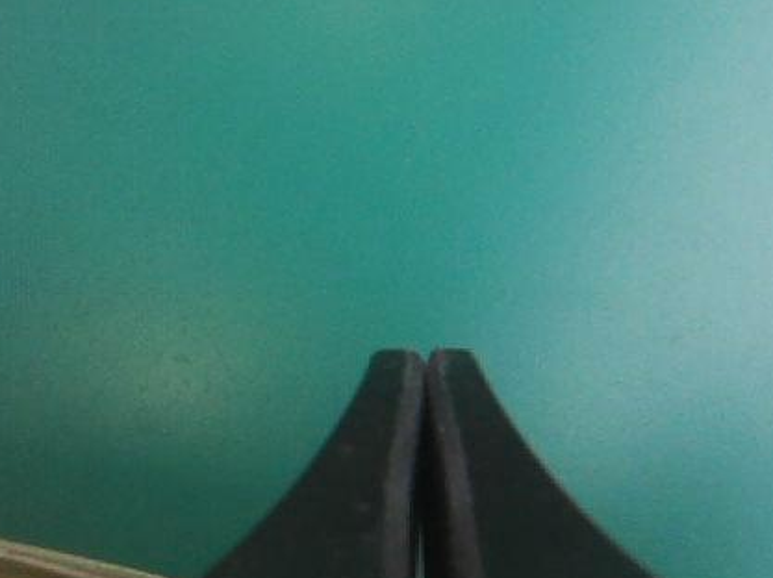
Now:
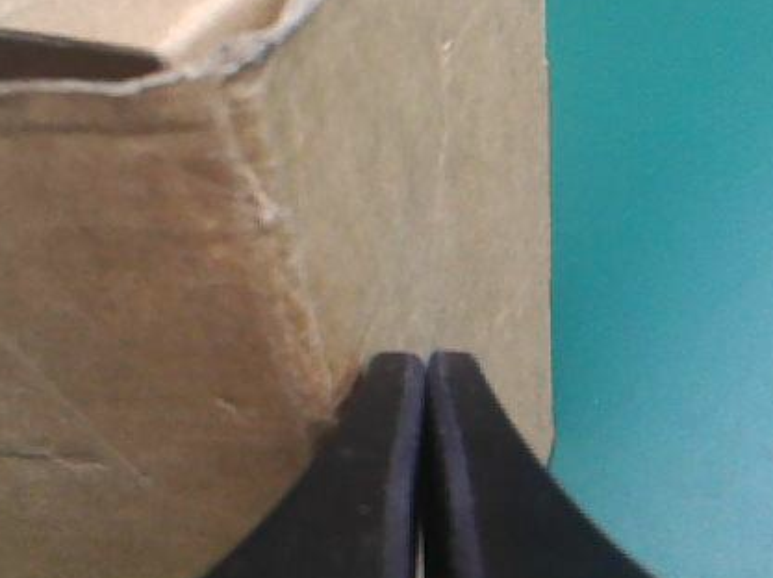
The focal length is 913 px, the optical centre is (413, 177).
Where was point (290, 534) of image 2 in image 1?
on the gripper
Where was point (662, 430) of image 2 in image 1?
out of view
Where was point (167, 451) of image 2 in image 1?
out of view
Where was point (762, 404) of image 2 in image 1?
hidden
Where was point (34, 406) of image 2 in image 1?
out of view
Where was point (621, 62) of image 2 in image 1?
[364, 195]
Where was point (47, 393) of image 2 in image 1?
out of view
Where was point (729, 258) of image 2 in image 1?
hidden
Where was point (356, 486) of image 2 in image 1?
on the gripper
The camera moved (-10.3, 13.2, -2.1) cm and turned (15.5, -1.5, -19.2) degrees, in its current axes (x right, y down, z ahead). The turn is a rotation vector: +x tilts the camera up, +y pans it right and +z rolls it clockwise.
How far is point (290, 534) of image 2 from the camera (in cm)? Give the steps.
Same point in image 1: it moves with the camera, so can't triangulate
Depth by eye: about 7.7 cm
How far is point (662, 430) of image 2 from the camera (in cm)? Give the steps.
Same point in image 1: out of view, so can't triangulate
Depth by eye: about 25.9 cm
